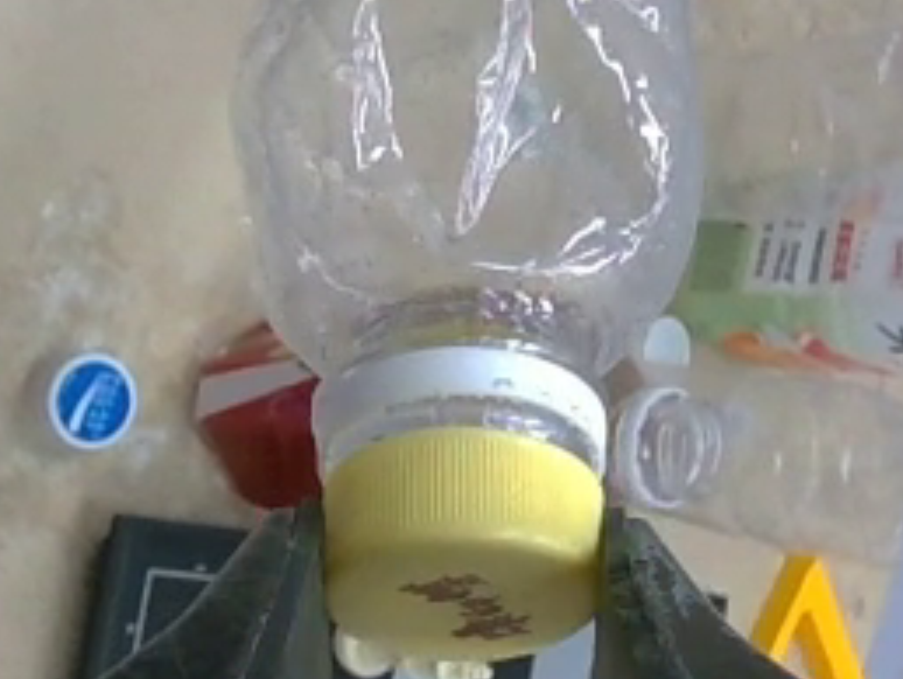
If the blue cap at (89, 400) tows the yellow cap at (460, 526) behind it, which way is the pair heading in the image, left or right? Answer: left
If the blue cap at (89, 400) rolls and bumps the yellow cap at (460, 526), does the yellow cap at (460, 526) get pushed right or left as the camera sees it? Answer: right
